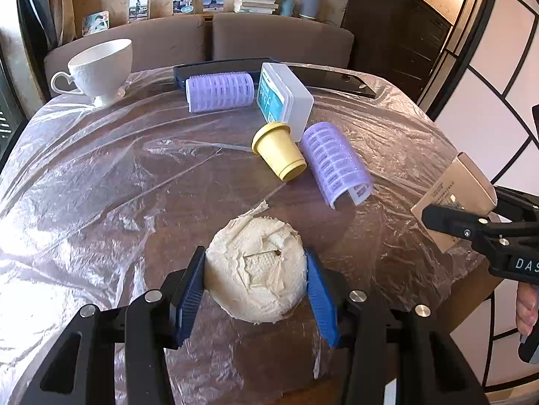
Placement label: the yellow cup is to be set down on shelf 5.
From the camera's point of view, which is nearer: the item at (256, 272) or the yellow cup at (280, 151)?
The item at (256, 272).
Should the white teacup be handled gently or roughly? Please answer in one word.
Gently
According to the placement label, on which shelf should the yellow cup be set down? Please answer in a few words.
Shelf 5
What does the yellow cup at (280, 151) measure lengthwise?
0.045 m.
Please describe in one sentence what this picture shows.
A gripper with blue-lined jaws holds a round, cream-coloured object above a plastic-covered table, on which there are a white teacup, two purple hair rollers, a yellow cup and a white box, while a second gripper at the right holds a brown box.
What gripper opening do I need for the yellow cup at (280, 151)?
0.027 m.
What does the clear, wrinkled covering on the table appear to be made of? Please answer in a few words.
Transparent plastic sheeting
